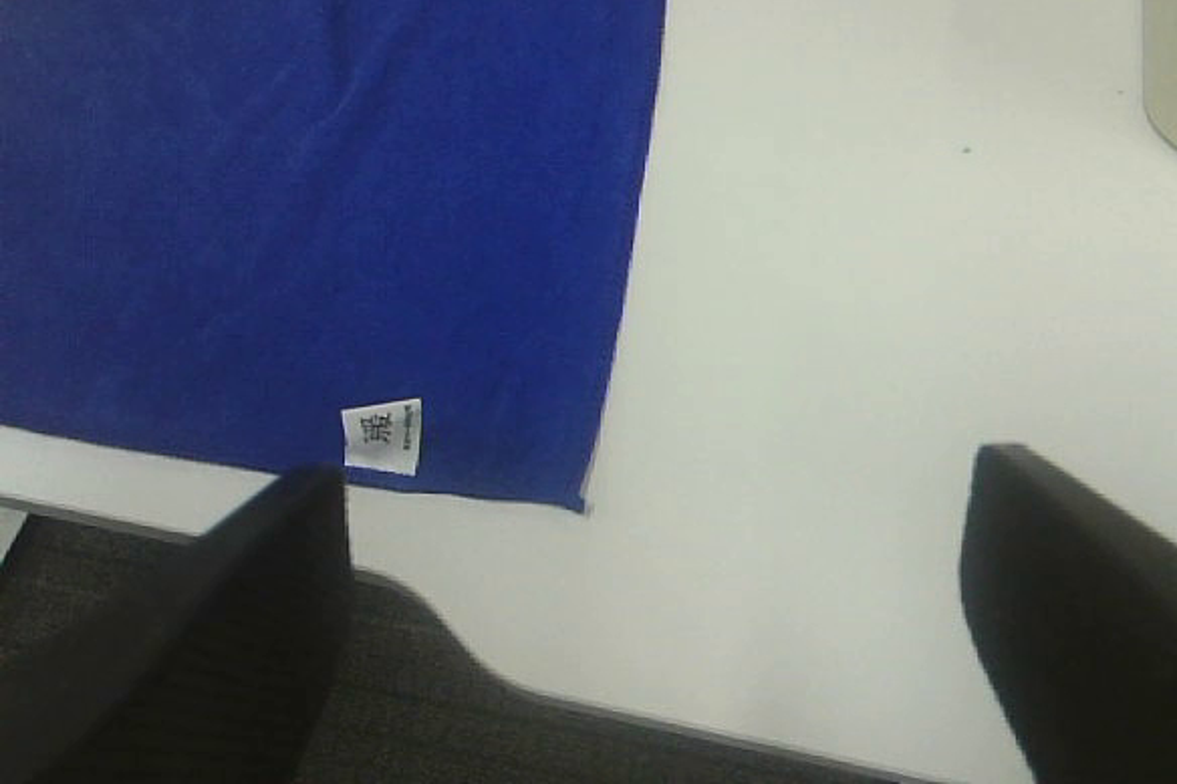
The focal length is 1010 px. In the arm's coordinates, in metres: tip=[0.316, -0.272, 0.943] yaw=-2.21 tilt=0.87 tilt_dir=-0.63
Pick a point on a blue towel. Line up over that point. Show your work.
Blue towel: at (329, 63)
Going straight down, the gripper lands at: (635, 712)
Gap right in the image ≈ -0.135 m
Gap up in the image ≈ 0.267 m
Image right, in the arm's axes = (cos(yaw), sin(yaw)) = (cos(-2.21), sin(-2.21)) = (-0.597, -0.803)
Image up, in the arm's axes = (-sin(yaw), cos(yaw)) = (0.803, -0.597)
Move = gap right × image right + gap up × image up = -0.135 × (-0.597, -0.803) + 0.267 × (0.803, -0.597) = (0.295, -0.051) m
Target = tip + move = (0.316, -0.272) + (0.295, -0.051) = (0.611, -0.323) m
Length of the move = √(0.295² + (-0.051)²) = 0.299 m
Lined up to begin with (within 0.02 m)? 0.299 ≥ 0.02, so no
